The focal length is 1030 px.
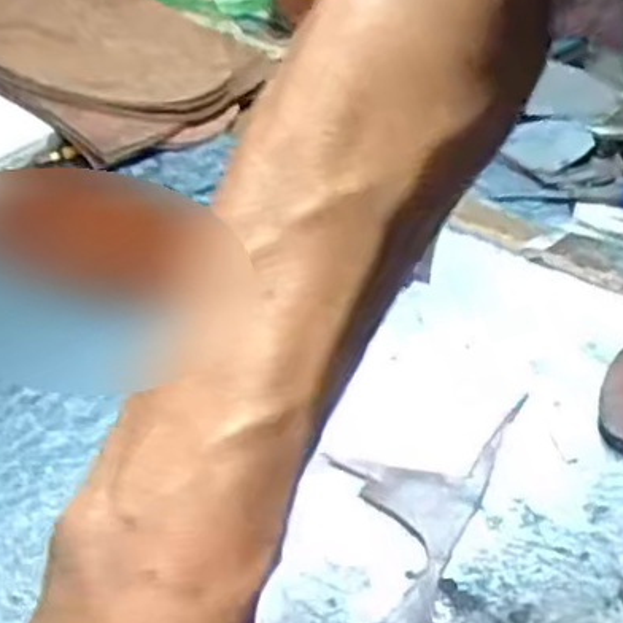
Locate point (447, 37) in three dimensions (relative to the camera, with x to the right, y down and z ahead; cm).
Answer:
(3.7, -7.5, 28.2)

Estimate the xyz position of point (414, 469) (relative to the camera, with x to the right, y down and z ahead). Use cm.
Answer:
(4.8, 7.4, 48.4)

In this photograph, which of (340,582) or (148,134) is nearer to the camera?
(340,582)

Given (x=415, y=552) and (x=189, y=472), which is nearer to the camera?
(x=189, y=472)

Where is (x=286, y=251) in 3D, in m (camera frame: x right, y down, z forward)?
(-0.007, -0.016, 0.275)

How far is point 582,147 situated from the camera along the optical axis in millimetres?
755

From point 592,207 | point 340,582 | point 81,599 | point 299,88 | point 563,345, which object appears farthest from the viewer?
point 592,207

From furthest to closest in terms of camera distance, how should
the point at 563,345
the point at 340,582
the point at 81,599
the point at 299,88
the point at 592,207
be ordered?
the point at 592,207, the point at 563,345, the point at 340,582, the point at 299,88, the point at 81,599

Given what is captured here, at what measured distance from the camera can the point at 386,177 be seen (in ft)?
0.925

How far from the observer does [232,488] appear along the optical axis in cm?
25.6

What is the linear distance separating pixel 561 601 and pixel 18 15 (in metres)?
0.599

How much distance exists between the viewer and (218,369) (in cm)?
27.1

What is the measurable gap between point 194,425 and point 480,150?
0.119 m

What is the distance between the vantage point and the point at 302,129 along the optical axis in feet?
0.932

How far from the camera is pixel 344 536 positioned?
1.488 ft

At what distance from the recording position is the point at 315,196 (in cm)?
27.8

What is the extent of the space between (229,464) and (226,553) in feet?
0.071

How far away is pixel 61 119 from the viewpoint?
0.699m

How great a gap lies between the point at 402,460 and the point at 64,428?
0.546 feet

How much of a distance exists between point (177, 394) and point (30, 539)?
211 mm

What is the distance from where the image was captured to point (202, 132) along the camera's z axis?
724 millimetres

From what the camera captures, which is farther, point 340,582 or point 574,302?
point 574,302
